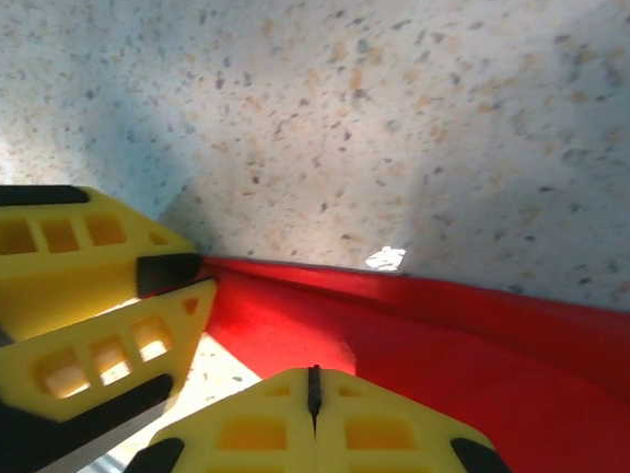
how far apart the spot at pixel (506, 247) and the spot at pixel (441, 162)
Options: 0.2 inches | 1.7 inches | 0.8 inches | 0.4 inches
0.8 inches
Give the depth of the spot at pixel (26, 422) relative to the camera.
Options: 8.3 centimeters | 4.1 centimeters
8.3 centimeters
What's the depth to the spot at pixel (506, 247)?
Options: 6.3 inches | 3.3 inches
3.3 inches
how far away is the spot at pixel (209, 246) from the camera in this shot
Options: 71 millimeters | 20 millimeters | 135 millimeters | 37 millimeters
135 millimeters
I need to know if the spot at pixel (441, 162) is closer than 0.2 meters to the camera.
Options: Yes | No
Yes
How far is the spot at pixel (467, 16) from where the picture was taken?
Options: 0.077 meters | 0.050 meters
0.077 meters
